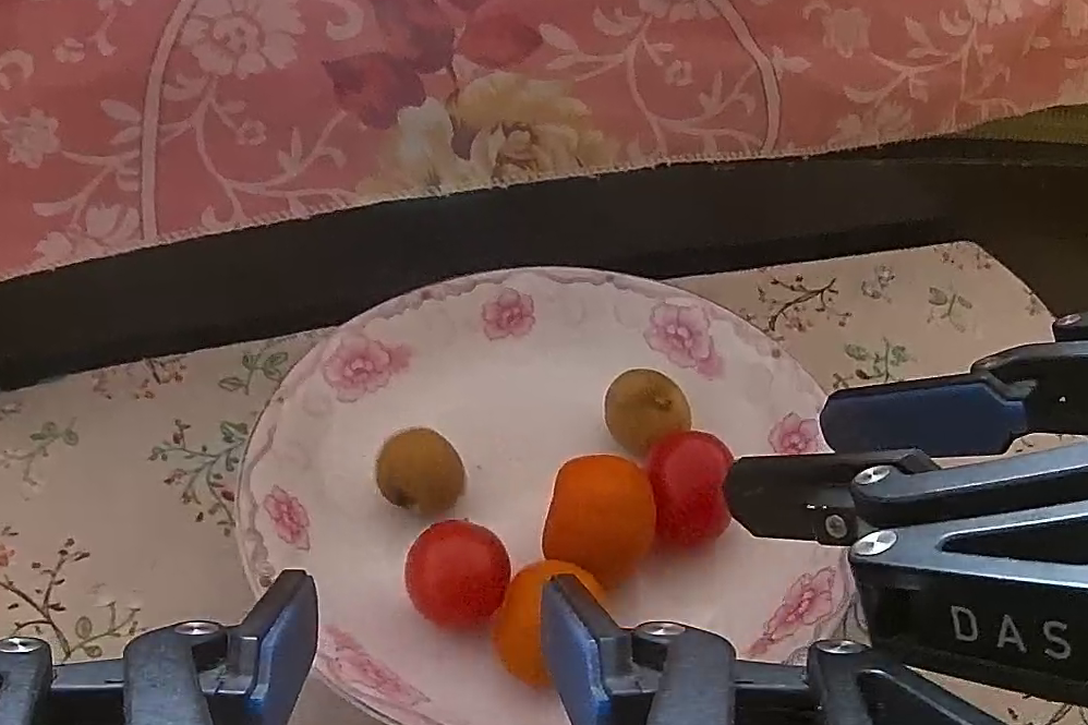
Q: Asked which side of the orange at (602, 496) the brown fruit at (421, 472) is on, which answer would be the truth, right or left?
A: left
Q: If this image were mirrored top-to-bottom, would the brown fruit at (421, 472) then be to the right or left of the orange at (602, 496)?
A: left
